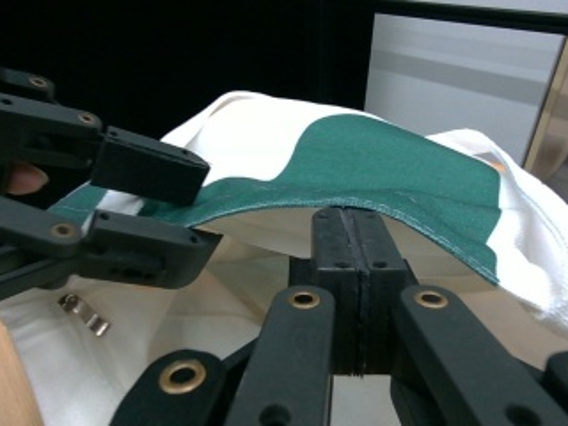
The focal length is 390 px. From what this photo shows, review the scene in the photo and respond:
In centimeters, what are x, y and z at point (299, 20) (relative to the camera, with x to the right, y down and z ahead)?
(4.5, -55.3, 110.2)

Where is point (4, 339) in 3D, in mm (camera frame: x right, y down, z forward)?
(-215, 98, 310)

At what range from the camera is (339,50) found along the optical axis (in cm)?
129.5

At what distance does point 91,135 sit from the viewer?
0.148 m

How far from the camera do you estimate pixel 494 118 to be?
1.310m

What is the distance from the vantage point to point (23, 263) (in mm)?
102

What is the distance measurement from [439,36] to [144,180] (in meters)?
1.472

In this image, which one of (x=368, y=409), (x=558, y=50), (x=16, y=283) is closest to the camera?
(x=16, y=283)

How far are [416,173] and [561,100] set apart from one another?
52.07 inches

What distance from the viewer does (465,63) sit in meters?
1.310

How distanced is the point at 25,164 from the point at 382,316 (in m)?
0.149

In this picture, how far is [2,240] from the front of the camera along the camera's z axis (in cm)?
9.8

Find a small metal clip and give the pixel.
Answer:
[82,315]

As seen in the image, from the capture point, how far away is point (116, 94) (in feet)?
2.706

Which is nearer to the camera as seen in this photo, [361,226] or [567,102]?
[361,226]

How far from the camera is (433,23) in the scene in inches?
52.79

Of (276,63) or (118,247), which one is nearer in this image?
(118,247)

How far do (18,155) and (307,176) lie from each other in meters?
0.111
